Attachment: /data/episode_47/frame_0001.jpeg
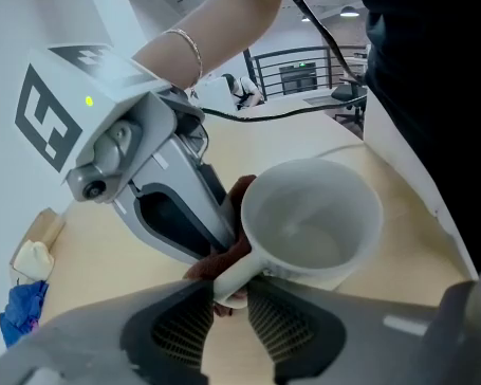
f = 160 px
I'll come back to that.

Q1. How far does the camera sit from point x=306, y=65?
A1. 273.6 cm.

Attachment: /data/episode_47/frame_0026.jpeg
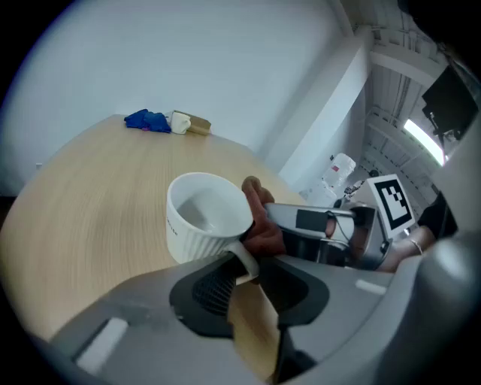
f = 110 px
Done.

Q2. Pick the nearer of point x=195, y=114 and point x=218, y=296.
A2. Point x=218, y=296.

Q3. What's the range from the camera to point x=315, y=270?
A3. 6.1 cm.

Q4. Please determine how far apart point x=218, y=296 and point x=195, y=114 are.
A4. 83.9 cm.

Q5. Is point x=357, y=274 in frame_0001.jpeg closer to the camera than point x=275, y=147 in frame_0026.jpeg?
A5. Yes.

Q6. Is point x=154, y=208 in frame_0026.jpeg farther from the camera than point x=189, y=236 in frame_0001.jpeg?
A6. Yes.

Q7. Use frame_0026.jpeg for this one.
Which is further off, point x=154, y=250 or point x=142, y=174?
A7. Point x=142, y=174.

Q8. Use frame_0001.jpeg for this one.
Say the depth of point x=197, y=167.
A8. 11.2 cm.

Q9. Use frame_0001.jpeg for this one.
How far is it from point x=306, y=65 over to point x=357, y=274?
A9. 399.0 cm.

